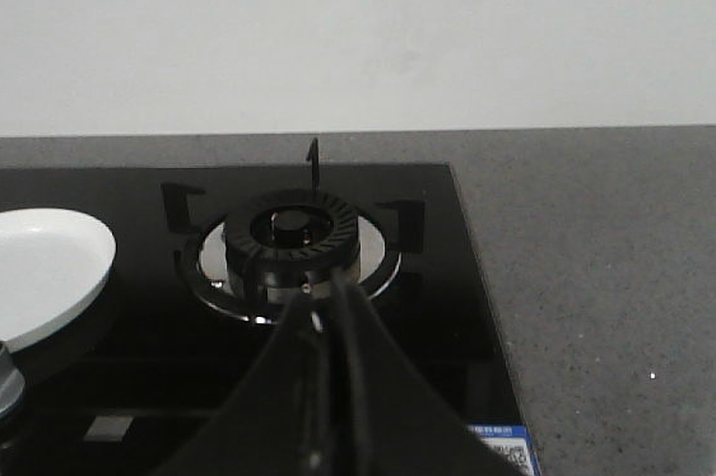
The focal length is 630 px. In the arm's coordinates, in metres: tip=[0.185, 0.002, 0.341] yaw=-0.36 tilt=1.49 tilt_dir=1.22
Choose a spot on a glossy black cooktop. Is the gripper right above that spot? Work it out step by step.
Glossy black cooktop: at (125, 383)
Spot straight below the gripper: below the image
Gap right in the image ≈ -0.143 m
Gap up in the image ≈ 0.211 m
Image right, in the arm's axes = (cos(yaw), sin(yaw)) = (cos(-0.36), sin(-0.36)) = (0.936, -0.352)
Image up, in the arm's axes = (-sin(yaw), cos(yaw)) = (0.352, 0.936)
Move = gap right * image right + gap up * image up = -0.143 * (0.936, -0.352) + 0.211 * (0.352, 0.936) = (-0.060, 0.248) m
Target = tip + move = (0.185, 0.002) + (-0.060, 0.248) = (0.125, 0.250) m
Length of the move = sqrt((-0.060)^2 + 0.248^2) = 0.255 m
Lined up (within 0.02 m)? 0.255 >= 0.02, so no
